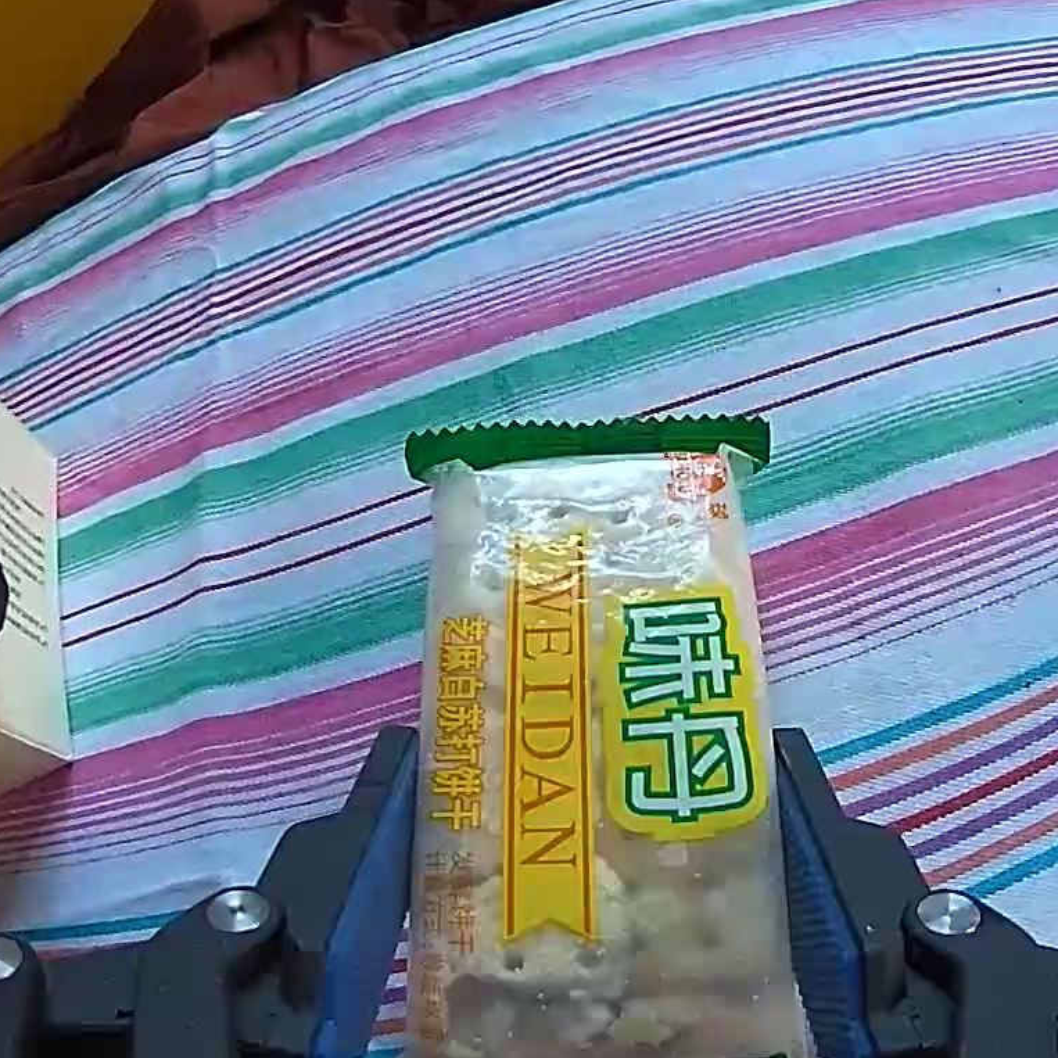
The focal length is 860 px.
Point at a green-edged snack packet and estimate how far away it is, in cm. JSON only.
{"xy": [603, 958], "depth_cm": 9.0}
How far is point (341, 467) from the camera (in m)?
0.184
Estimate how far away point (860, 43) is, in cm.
22.7
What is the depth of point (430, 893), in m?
0.097
